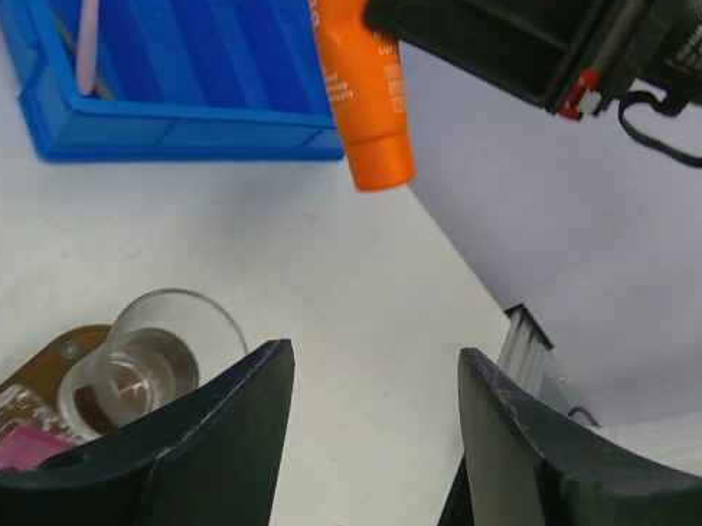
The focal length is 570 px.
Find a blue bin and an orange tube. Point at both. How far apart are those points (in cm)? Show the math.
Blue bin: pixel (211, 69), depth: about 54.6 cm
Orange tube: pixel (361, 62), depth: about 22.5 cm
Difference across the image: about 20.4 cm
Depth difference = 54.6 - 22.5 = 32.1 cm
Total distance = sqrt(difference across the image^2 + depth difference^2) = sqrt(20.4^2 + 32.1^2) = 38.0 cm
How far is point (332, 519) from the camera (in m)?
0.507
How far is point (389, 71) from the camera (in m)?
0.231
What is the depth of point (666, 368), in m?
0.825
